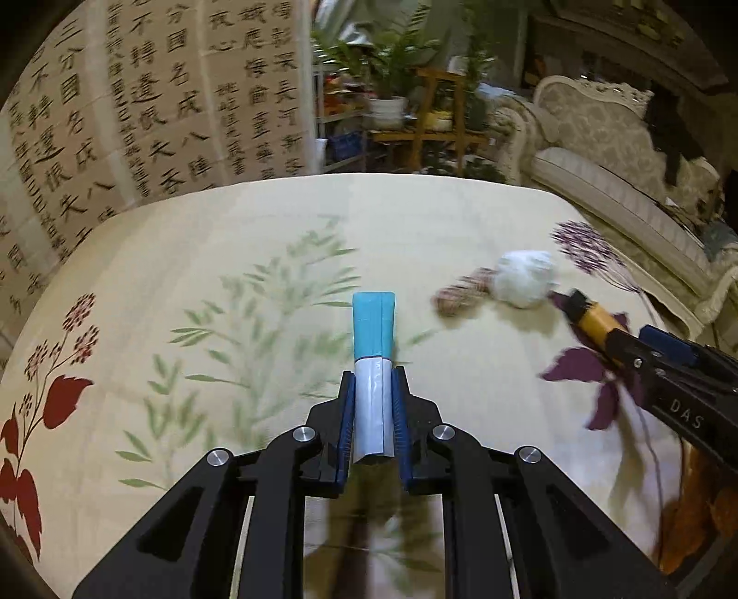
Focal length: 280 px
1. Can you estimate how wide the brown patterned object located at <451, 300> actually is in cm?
2.0 centimetres
